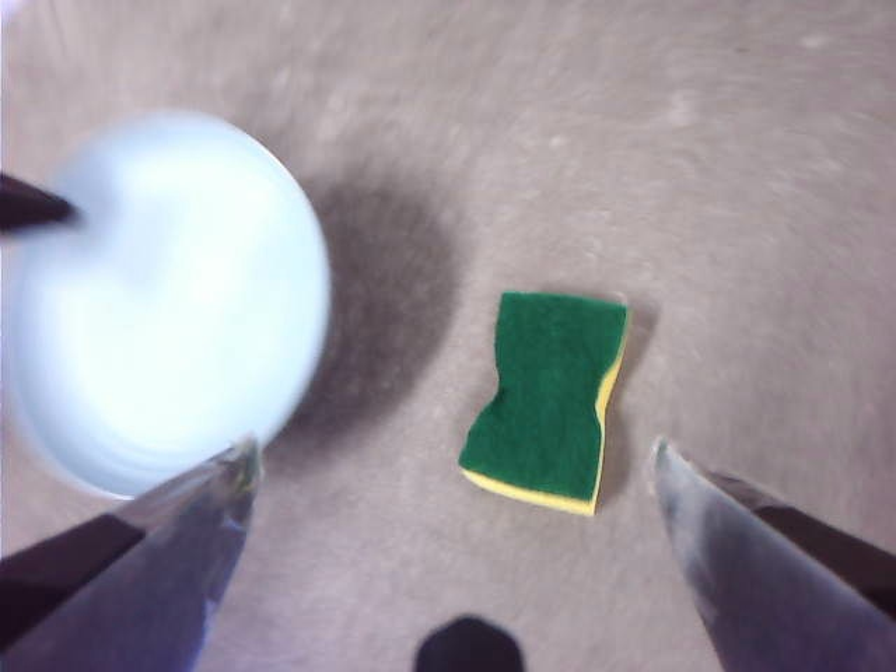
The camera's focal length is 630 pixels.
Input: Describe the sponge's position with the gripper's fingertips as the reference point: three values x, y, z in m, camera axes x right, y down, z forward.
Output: (0.043, 0.005, 0.172)
